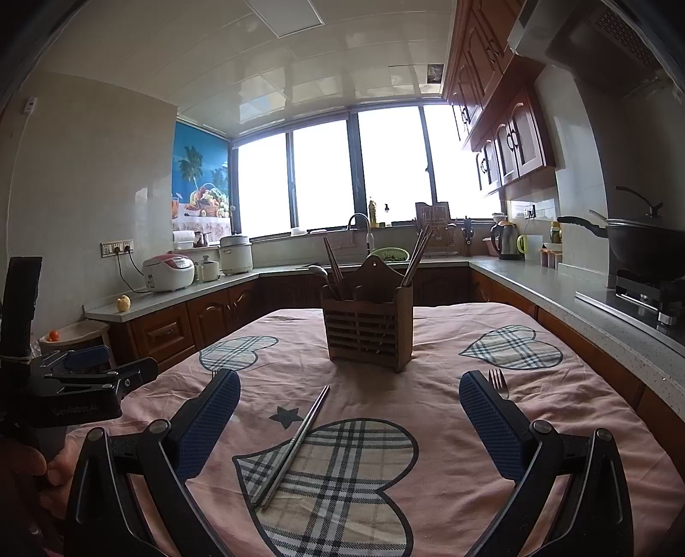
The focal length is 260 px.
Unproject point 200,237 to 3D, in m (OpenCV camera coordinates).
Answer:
(-1.164, -0.441, 1.814)

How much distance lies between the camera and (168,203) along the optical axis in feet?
4.880

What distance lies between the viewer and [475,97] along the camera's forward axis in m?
1.078

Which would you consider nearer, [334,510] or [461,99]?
[334,510]

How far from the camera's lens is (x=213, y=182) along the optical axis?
2.065 metres

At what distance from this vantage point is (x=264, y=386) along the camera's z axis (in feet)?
1.208

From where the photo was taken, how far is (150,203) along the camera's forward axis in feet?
4.360

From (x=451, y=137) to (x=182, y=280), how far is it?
88.52 inches

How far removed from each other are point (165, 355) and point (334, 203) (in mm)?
1753

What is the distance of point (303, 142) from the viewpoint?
2.119m

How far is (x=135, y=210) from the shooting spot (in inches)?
47.35

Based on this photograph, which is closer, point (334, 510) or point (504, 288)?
point (334, 510)

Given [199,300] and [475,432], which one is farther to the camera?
[199,300]

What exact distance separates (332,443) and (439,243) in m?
1.722

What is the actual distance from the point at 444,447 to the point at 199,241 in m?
2.100

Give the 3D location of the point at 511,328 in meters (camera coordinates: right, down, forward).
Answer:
(0.343, 0.074, 0.472)

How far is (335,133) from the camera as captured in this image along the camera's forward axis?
6.709 feet

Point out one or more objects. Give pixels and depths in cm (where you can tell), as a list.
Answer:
- kettle [505,240]: 135.9 cm
- wooden slatted utensil holder [368,327]: 40.6 cm
- wok [643,241]
